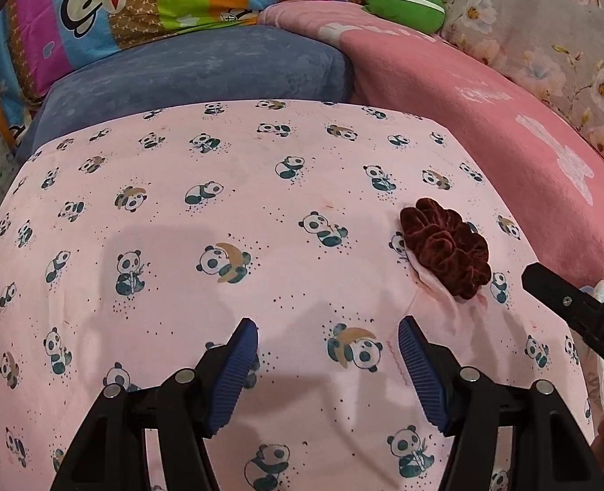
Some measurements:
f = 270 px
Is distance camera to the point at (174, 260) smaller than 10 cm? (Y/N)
N
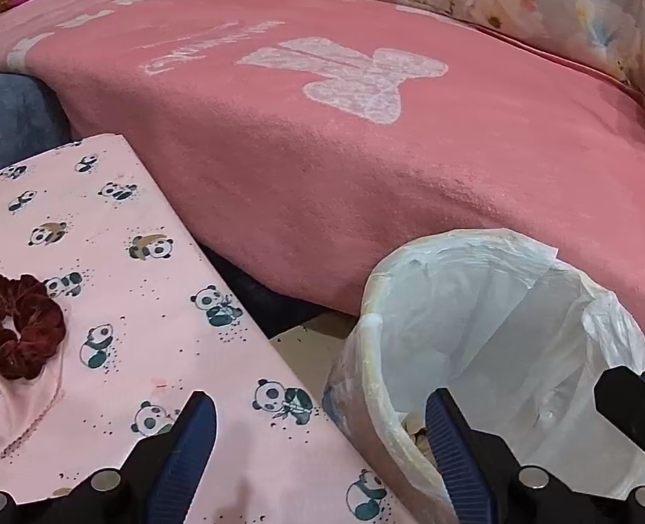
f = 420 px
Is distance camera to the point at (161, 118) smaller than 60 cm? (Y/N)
Y
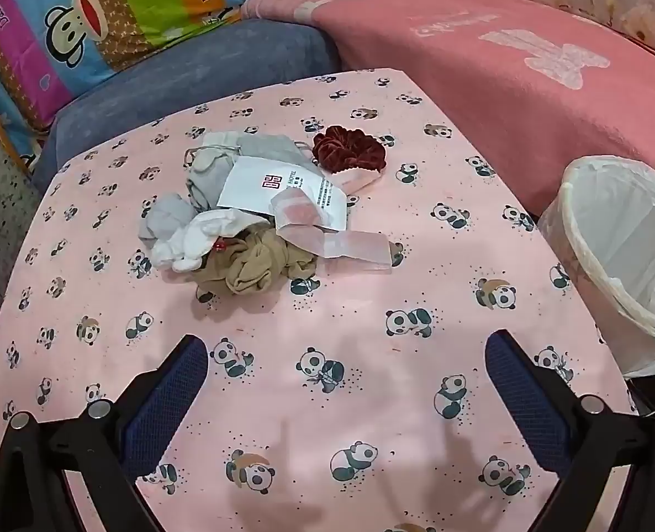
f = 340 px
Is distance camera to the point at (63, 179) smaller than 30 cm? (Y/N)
N
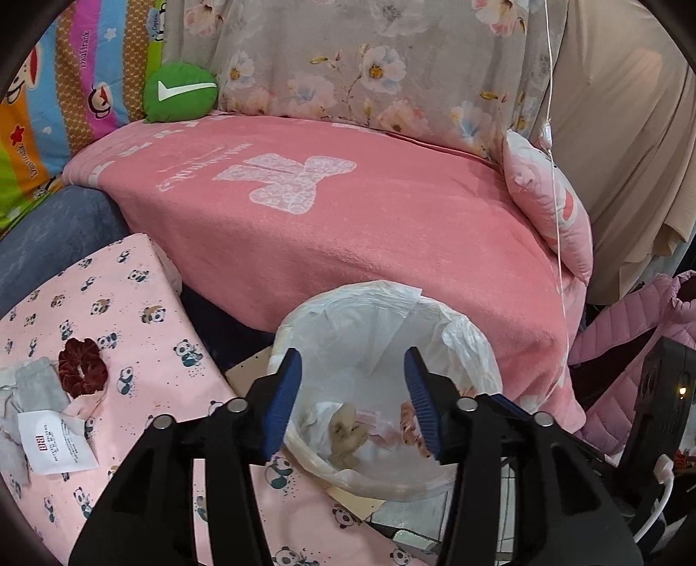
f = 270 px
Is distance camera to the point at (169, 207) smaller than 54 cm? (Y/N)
Y
